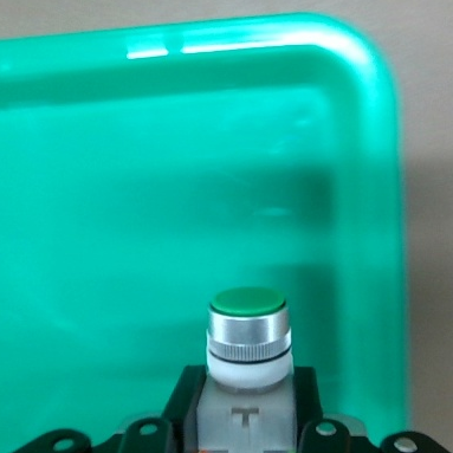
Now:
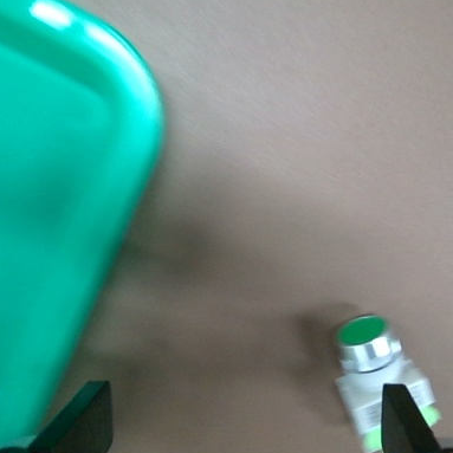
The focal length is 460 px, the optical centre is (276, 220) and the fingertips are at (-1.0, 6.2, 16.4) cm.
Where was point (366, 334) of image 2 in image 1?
out of view
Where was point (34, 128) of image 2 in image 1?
[274, 145]
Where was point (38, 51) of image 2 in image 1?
[250, 78]
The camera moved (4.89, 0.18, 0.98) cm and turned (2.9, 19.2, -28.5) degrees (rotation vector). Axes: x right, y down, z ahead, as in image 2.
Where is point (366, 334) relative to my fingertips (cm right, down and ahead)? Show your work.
Same point in image 1: out of view, so can't triangulate
Depth by eye ≈ 22.0 cm
Right of the camera = (x − centre x) × depth / focal length = (366 − 276) × 22.0 / 460 = 4.3 cm
Down from the camera = (y − centre y) × depth / focal length = (334 − 220) × 22.0 / 460 = 5.5 cm
Offset = (right, down, depth) − fingertips = (4.3, 5.5, 22.0) − (-1.0, 6.2, 16.4) = (5.3, -0.7, 5.6) cm
If I closed now, would that point be between the fingertips? no
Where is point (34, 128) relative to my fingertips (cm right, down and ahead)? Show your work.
Same point in image 1: (274, 145)
Lens distortion: small
Without the rotation = (274, 145) rotated by (-2.9, -19.2, 28.5) degrees = (154, 135)
Shift in x = 154 − 34 = 120 px
Pixels from centre = 154 − 276 = -122 px
Depth = (focal length × move right − pixels from centre × move ahead) / shift = (460 × 4.89 − (-122) × 0.98) / 120 = (2249.4 − (-119.56)) / 120 = 2368.96 / 120 = 19.7 cm
Right of the camera = (x − centre x) × depth / focal length = (34 − 276) × 19.7 / 460 = -10.4 cm
Down from the camera = (y − centre y) × depth / focal length = (128 − 220) × 19.7 / 460 = -3.9 cm
Offset = (right, down, depth) − fingertips = (-10.4, -3.9, 19.7) − (-1.0, 6.2, 16.4) = (-9.4, -10.1, 3.3) cm
If I closed now, would that point be between the fingertips? no
